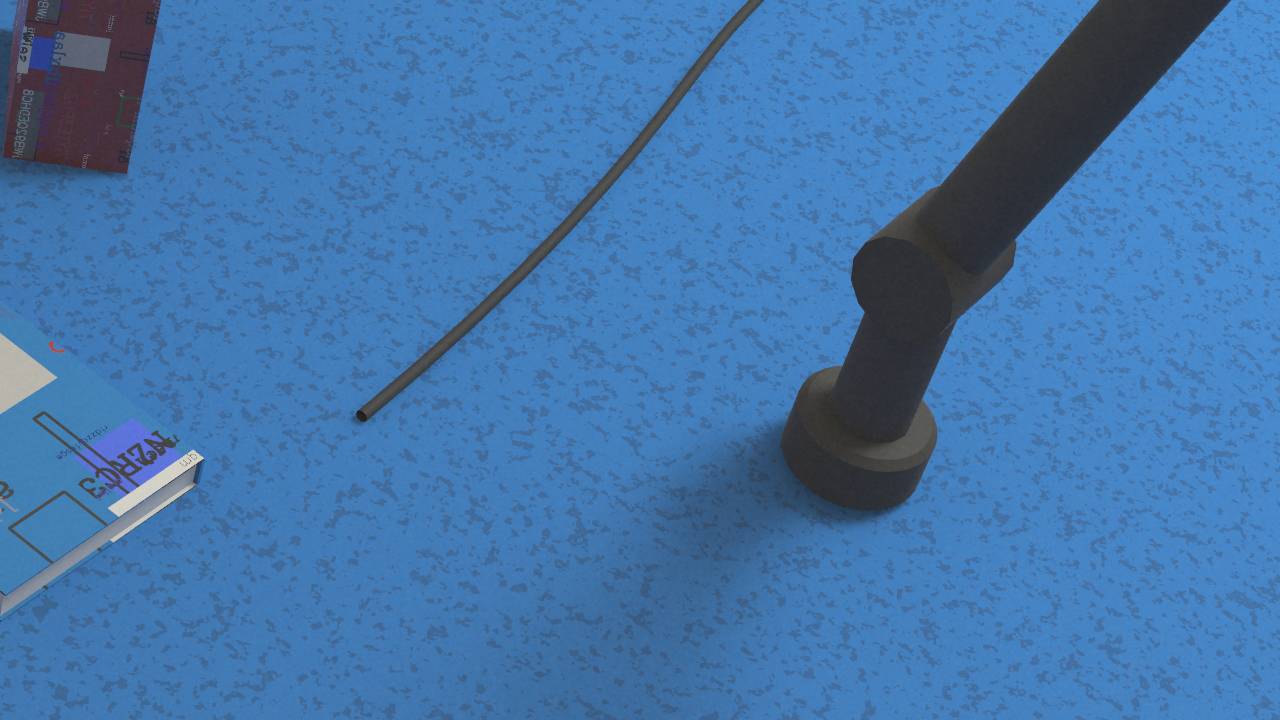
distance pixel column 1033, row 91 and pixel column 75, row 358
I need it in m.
around 0.44 m

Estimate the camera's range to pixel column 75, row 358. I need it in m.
around 1.52 m

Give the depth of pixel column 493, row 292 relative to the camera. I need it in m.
around 1.64 m

